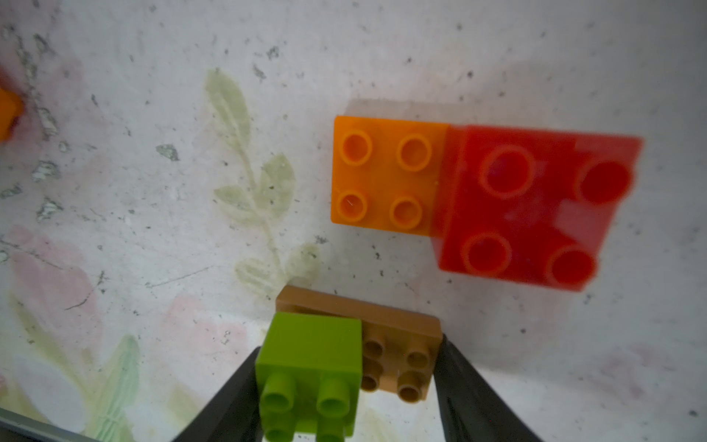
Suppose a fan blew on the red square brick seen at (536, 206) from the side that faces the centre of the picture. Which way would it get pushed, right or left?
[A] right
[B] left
A
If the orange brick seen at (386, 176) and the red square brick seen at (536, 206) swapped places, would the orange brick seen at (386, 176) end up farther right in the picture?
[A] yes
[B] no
A
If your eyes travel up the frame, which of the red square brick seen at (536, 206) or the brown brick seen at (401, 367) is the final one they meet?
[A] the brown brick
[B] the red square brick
B
